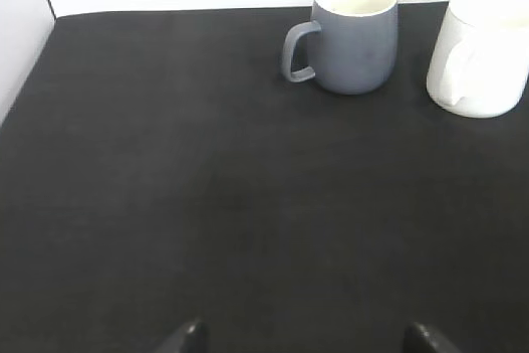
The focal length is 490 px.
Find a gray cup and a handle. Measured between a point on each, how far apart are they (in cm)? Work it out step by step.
Gray cup: at (352, 42), depth ≈ 46.2 cm
Handle: at (450, 90), depth ≈ 46.5 cm
Difference in the image plane ≈ 10.1 cm
Depth difference = 46.5 − 46.2 = 0.3 cm
Total distance = √(difference in the image plane² + depth difference²) = √(10.1² + 0.3²) = 10.1 cm
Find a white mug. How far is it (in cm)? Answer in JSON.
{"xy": [488, 37], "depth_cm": 42.6}
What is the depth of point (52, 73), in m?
0.534
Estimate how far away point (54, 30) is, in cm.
60.1
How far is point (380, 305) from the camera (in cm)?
33.2
